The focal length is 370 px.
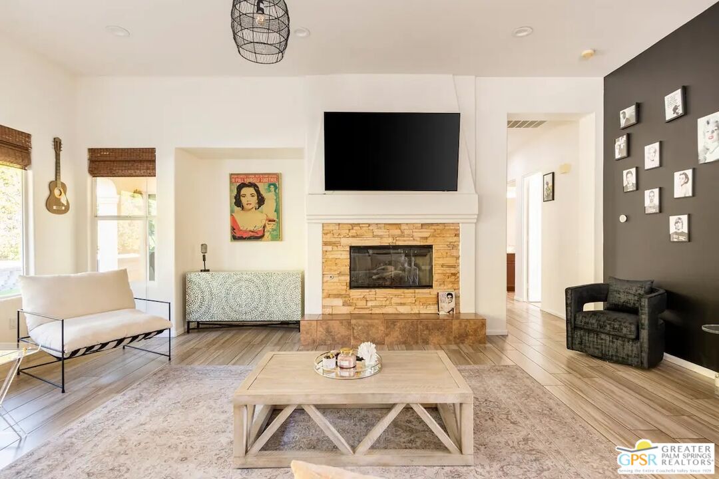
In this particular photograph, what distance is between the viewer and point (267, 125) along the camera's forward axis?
175 inches

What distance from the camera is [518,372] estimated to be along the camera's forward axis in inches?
126

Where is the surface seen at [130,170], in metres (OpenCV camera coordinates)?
(-2.73, -0.82, 4.44)

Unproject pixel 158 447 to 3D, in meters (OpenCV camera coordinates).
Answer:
(-1.12, 1.15, 2.06)

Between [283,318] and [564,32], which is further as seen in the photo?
[283,318]

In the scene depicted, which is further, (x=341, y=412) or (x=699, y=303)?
(x=699, y=303)

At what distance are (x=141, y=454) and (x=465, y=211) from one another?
11.9ft

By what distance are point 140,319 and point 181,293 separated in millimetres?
1340

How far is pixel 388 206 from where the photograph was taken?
429 cm

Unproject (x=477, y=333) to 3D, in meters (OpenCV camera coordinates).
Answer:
(1.28, 1.03, 4.06)

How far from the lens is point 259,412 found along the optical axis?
2215 mm

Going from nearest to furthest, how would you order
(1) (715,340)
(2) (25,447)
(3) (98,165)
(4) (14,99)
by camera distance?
(2) (25,447) < (1) (715,340) < (4) (14,99) < (3) (98,165)

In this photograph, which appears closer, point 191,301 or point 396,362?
point 396,362

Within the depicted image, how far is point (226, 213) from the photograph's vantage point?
5.12 m

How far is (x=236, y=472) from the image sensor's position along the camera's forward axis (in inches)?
73.0

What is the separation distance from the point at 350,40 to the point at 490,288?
10.3ft

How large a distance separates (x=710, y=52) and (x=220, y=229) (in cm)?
543

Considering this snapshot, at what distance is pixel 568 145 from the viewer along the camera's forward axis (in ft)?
17.2

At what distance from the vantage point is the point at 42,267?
3.91m

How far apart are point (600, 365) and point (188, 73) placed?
5.26m

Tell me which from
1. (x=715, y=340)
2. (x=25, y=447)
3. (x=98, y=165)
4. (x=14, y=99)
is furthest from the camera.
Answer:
(x=98, y=165)

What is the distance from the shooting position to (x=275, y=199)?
5109 millimetres

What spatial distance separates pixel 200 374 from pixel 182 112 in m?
3.04
